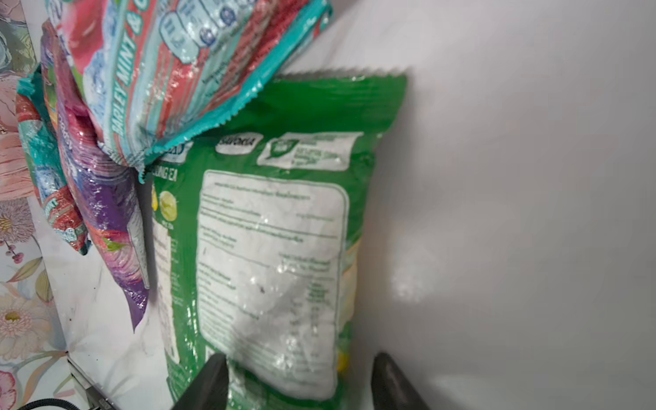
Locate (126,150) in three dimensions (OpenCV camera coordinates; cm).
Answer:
(-7.4, -1.9, 10.0)

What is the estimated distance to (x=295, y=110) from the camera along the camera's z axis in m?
0.083

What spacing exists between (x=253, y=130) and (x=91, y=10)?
0.061 metres

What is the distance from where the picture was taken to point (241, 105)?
81mm

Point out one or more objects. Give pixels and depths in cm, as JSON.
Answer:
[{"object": "green packet", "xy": [274, 249], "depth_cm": 7.8}]

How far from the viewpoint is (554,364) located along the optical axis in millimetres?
72

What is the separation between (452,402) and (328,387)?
0.036 m

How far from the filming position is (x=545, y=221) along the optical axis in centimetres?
6.7

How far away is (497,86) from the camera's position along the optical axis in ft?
0.214

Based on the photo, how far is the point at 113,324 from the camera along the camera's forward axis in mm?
291

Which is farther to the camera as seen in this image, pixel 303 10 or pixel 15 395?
pixel 15 395

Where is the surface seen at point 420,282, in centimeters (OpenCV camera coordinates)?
(2.5, 2.0, 8.6)

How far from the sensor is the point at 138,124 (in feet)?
0.293

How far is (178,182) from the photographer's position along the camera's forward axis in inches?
3.88

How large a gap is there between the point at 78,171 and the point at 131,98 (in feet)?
0.299

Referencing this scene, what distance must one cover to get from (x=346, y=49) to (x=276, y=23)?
0.023 m

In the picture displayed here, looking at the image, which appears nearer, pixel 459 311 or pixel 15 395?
pixel 459 311
